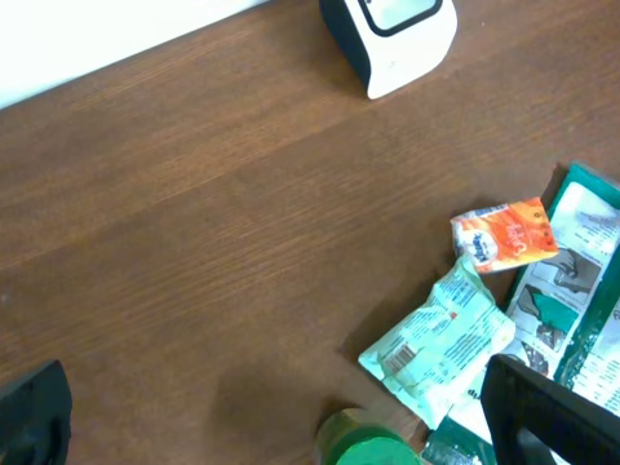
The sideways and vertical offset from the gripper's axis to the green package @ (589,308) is 271 mm right and 145 mm down.
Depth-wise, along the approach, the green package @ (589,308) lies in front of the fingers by 227 mm.
